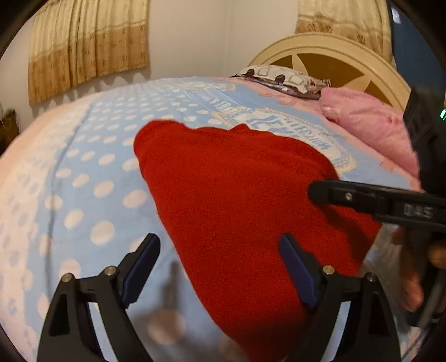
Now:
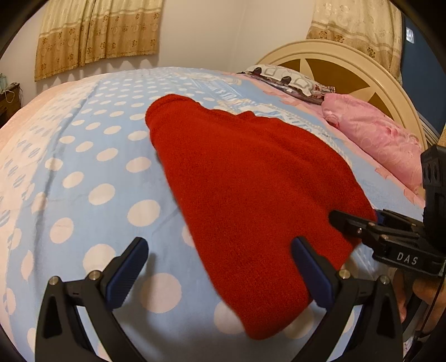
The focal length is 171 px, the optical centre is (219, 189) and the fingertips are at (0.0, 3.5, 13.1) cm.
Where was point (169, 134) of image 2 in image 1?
[158, 163]
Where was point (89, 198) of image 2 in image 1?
[90, 237]
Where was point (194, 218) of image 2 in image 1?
[187, 253]
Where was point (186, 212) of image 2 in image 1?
[180, 247]
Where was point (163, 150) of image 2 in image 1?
[153, 183]
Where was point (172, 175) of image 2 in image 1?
[163, 209]
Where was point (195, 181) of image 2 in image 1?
[187, 212]
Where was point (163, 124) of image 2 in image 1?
[150, 154]
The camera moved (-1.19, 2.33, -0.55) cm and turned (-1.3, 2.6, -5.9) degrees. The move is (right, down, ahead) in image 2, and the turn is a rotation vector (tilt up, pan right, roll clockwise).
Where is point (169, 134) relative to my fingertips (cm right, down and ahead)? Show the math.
Match in image 1: (158, 163)
Lens distortion: too large to triangulate
Depth ≈ 16.2 cm
Right of the camera ≈ -5.0 cm
Down from the camera ≈ -5.6 cm
From the fingertips = (right, down, depth) - fingertips = (-5.0, -5.6, 16.2) - (0.0, 3.5, 13.1) = (-5.0, -9.1, 3.1) cm
Is that point where the fingertips would close? no
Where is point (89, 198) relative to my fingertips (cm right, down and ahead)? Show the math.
Match in image 1: (90, 237)
Lens distortion: too large to triangulate
Depth ≈ 13.0 cm
Right of the camera ≈ -12.7 cm
Down from the camera ≈ 0.9 cm
From the fingertips = (right, down, depth) - fingertips = (-12.7, 0.9, 13.0) - (0.0, 3.5, 13.1) = (-12.7, -2.6, -0.1) cm
Is that point where the fingertips would close? no
